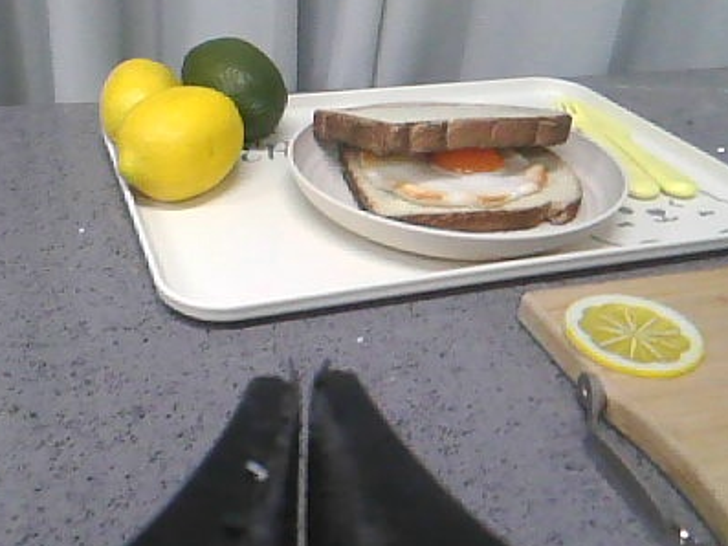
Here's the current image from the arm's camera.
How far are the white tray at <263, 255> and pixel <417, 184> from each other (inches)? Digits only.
3.8
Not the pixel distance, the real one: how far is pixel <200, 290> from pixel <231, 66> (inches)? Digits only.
7.4
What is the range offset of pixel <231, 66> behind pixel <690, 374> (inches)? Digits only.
6.7
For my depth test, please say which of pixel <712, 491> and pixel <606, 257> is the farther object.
pixel <606, 257>
